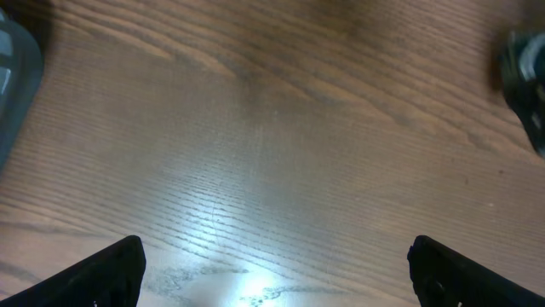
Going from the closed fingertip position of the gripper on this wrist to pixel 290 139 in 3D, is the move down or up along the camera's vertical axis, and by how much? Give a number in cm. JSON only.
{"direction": "up", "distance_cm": 4.8}

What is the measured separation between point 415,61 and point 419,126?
6.4cm

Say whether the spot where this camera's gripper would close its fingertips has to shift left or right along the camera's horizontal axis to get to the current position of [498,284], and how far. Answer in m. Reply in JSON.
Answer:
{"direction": "right", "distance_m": 0.053}

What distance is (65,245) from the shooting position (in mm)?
263

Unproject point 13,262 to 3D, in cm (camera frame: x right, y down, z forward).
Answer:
(-24.8, 10.3, 26.1)

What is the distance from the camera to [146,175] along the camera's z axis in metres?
0.262

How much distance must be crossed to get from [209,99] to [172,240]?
141 millimetres

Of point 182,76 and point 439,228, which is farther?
point 439,228

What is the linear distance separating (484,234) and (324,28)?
274 mm

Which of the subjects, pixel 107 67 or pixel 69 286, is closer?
pixel 69 286

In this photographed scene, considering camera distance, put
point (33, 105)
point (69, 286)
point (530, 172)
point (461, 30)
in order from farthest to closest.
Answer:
point (530, 172)
point (461, 30)
point (33, 105)
point (69, 286)

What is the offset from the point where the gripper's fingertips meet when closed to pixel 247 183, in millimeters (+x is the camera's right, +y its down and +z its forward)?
(-25, -5, 175)

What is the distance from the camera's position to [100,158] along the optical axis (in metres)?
0.257

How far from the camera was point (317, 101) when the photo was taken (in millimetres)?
267

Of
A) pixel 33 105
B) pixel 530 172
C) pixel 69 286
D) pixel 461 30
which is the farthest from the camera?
pixel 530 172

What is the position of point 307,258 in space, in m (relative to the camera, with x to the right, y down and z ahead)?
(0.034, 0.107, 0.282)

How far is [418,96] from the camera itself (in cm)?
27.3

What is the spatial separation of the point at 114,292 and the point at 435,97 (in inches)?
11.84

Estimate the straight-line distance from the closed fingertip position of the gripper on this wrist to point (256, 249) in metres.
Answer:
0.193

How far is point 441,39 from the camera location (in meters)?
0.269

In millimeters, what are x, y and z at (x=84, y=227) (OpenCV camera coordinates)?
(-181, 70, 262)

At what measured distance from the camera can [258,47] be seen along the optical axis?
0.845 feet

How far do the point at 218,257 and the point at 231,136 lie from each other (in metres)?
0.121

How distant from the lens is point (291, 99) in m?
0.265

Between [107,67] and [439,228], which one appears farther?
[439,228]

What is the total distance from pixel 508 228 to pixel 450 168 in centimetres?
9.8

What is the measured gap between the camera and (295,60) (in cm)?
26.1
